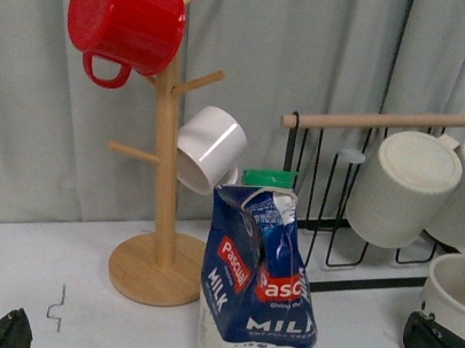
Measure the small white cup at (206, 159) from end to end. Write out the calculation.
Actual size ≈ 9.0 cm
Edge pixels: (198, 193), (219, 108)
Size in pixels = √((219 - 198)² + (193 - 108)²) = 88 px
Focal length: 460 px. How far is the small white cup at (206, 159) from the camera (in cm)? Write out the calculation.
Depth = focal length · actual size / size in pixels = 460 · 9.0 / 88 = 47.0 cm
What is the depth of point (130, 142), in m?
0.529
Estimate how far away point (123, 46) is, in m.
0.343
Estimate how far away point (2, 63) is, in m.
0.470
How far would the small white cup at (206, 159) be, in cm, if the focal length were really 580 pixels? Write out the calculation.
Depth = focal length · actual size / size in pixels = 580 · 9.0 / 88 = 59.3 cm
